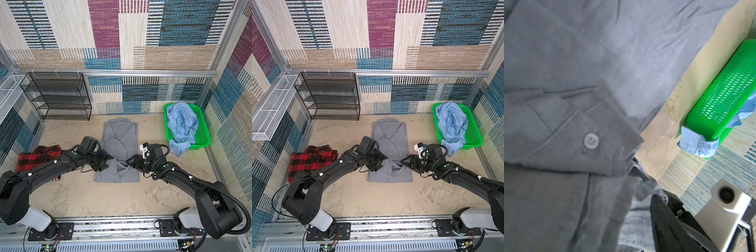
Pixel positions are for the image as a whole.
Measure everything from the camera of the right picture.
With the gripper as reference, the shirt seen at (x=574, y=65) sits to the left.
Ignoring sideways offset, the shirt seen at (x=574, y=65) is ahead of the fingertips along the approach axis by 2.8 in.
